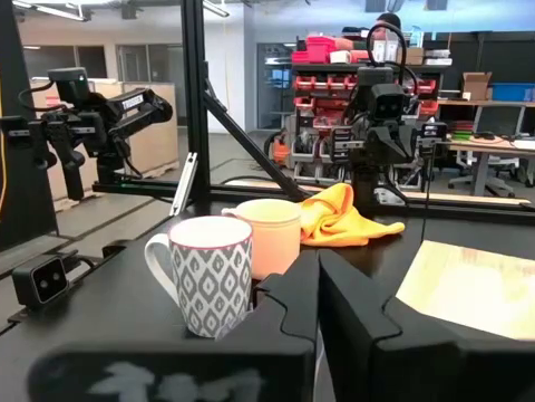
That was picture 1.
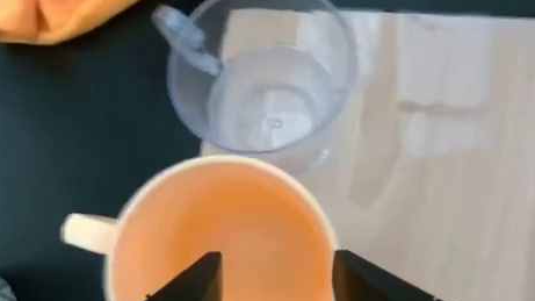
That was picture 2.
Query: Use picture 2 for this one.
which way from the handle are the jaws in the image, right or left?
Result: right
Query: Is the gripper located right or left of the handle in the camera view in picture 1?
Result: right
